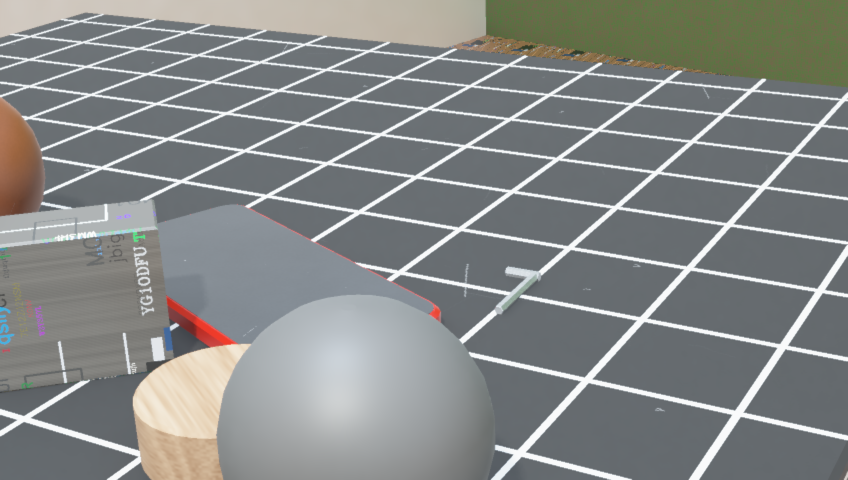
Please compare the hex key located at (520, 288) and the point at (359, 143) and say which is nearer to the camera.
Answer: The hex key located at (520, 288)
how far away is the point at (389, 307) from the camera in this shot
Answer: 12.0 inches
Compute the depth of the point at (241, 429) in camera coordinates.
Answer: 11.6 inches
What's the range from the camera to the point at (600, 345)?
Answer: 16.8 inches
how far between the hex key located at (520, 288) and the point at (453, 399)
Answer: 6.8 inches
